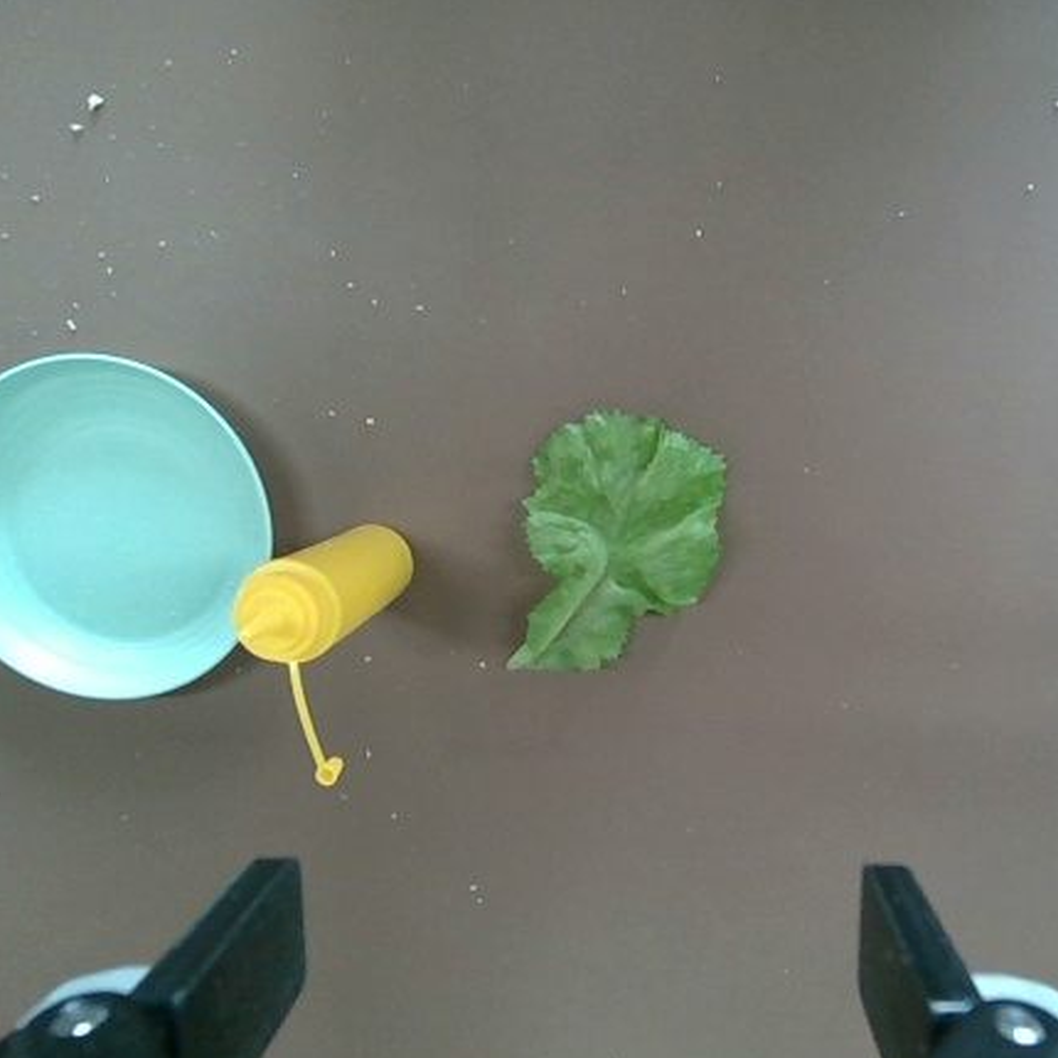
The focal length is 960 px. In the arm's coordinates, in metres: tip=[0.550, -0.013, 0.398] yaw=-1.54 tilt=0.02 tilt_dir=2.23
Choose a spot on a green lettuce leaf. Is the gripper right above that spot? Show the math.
Green lettuce leaf: at (623, 510)
Where the gripper would land: (640, 557)
Offset right in the image: about -0.009 m
Offset up in the image: about 0.027 m
Image right, in the arm's axes = (cos(yaw), sin(yaw)) = (cos(-1.54), sin(-1.54)) = (0.031, -1.000)
Image up, in the arm's axes = (-sin(yaw), cos(yaw)) = (1.000, 0.031)
Move = offset right * image right + offset up * image up = -0.009 * (0.031, -1.000) + 0.027 * (1.000, 0.031) = (0.027, 0.010) m
Target = tip + move = (0.550, -0.013) + (0.027, 0.010) = (0.577, -0.003) m
Length of the move = sqrt(0.027^2 + 0.010^2) = 0.029 m
Lined up (within 0.02 m)? 0.029 >= 0.02, so no
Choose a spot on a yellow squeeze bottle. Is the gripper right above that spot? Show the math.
Yellow squeeze bottle: at (306, 599)
Where the gripper would land: (640, 557)
Offset right in the image: about -0.142 m
Offset up in the image: about 0.004 m
Image right, in the arm's axes = (cos(yaw), sin(yaw)) = (cos(-1.54), sin(-1.54)) = (0.031, -1.000)
Image up, in the arm's axes = (-sin(yaw), cos(yaw)) = (1.000, 0.031)
Move = offset right * image right + offset up * image up = -0.142 * (0.031, -1.000) + 0.004 * (1.000, 0.031) = (0.000, 0.142) m
Target = tip + move = (0.550, -0.013) + (0.000, 0.142) = (0.550, 0.129) m
Length of the move = sqrt(0.000^2 + 0.142^2) = 0.142 m
Lined up (within 0.02 m)? 0.142 >= 0.02, so no
